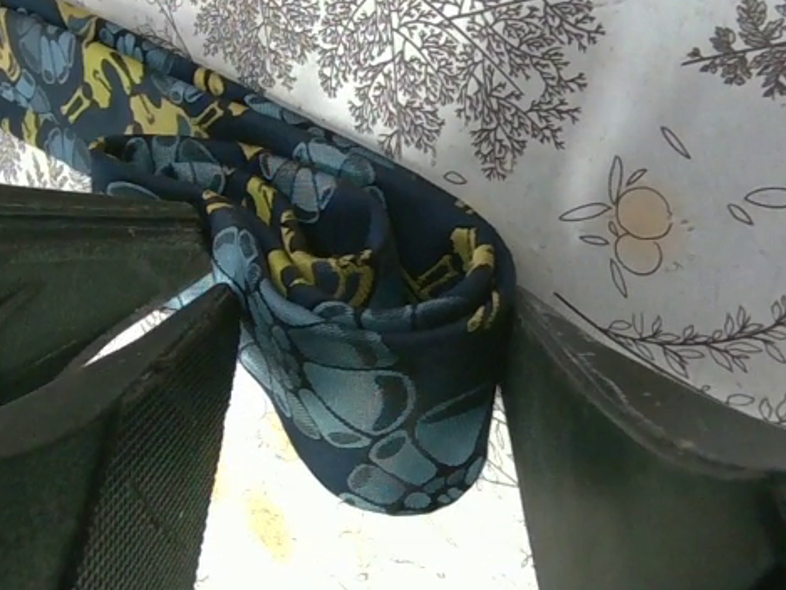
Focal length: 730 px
how much to nudge the hand left or right for the fabric at 362,262 Answer: Left by 0.1 centimetres.
Depth to the fabric at 362,262, please. Answer: Roughly 14.0 centimetres.
